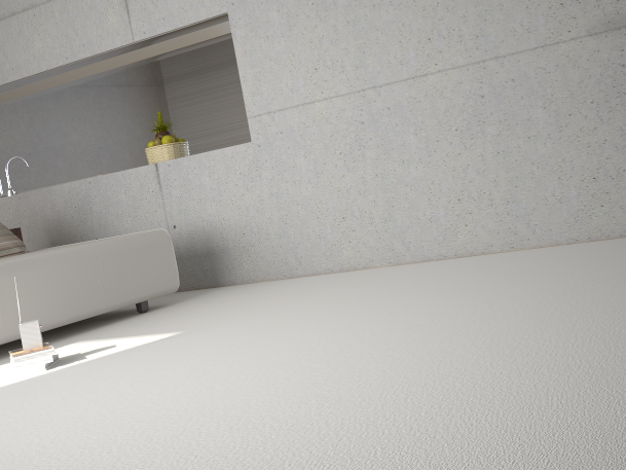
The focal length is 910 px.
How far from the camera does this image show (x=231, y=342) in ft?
13.6

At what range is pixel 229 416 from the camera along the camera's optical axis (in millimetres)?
2768

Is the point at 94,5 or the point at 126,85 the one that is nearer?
the point at 94,5

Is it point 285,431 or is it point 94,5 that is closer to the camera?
point 285,431

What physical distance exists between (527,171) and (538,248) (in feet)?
1.54

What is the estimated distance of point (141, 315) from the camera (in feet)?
19.7

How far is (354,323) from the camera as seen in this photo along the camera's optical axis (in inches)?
158

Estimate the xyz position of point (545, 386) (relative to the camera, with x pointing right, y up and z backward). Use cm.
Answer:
(61, -40, -240)

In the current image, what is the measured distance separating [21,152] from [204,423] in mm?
8191

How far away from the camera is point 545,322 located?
322cm

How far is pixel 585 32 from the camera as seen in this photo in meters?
5.13

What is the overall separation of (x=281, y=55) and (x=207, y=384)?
11.4 feet

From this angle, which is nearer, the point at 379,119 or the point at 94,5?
the point at 379,119

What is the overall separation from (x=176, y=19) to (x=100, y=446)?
464 cm

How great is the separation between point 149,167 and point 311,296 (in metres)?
2.43

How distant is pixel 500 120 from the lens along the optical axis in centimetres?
550

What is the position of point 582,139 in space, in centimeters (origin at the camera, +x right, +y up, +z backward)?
(158, 56, -524)

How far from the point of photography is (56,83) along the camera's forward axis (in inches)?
328

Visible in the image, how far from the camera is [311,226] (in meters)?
6.37

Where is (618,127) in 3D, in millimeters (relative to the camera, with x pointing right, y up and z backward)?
(1752, 618, -5114)

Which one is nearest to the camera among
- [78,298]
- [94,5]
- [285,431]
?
[285,431]

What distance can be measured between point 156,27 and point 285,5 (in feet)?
3.91

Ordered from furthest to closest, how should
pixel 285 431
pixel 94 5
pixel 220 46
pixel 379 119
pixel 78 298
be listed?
pixel 220 46 > pixel 94 5 > pixel 379 119 > pixel 78 298 > pixel 285 431
